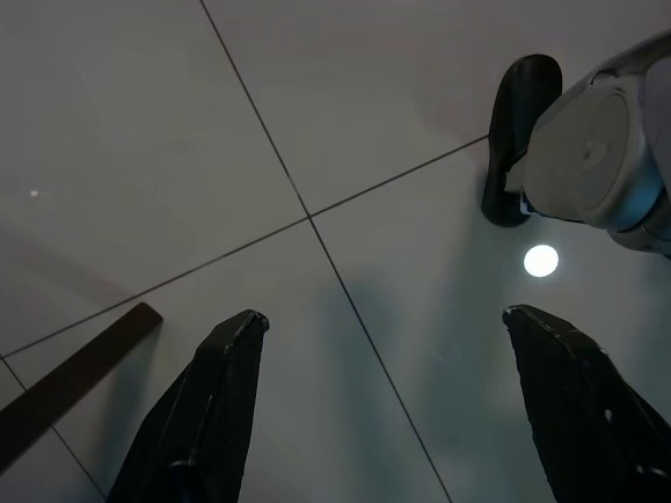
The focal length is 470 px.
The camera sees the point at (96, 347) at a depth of 55cm.
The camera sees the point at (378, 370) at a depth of 67cm.
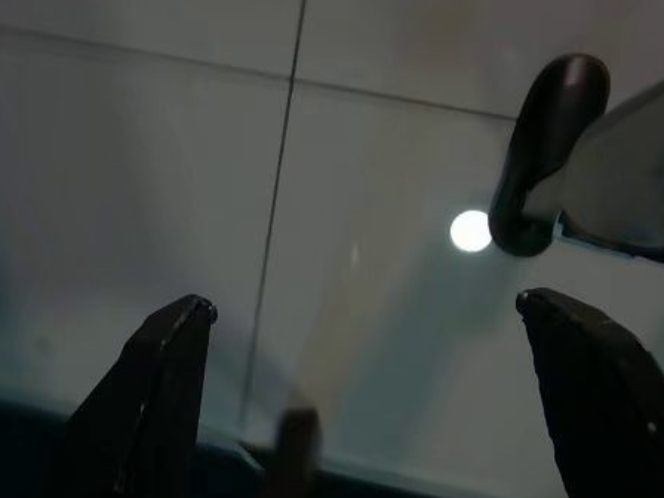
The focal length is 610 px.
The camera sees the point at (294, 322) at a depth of 68cm.
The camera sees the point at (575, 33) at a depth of 57cm.
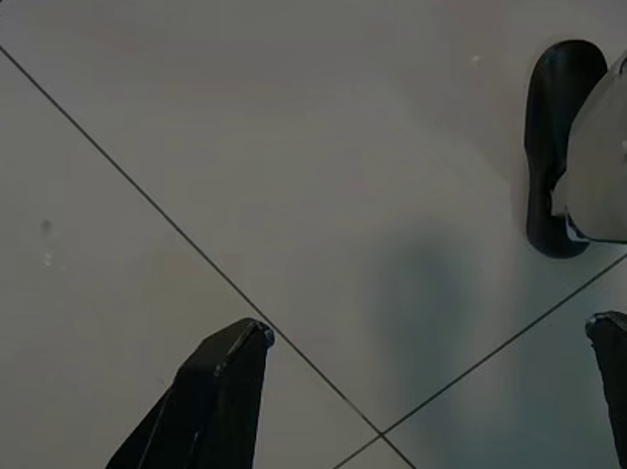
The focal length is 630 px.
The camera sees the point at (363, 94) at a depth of 60cm.
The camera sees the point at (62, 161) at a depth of 67cm.
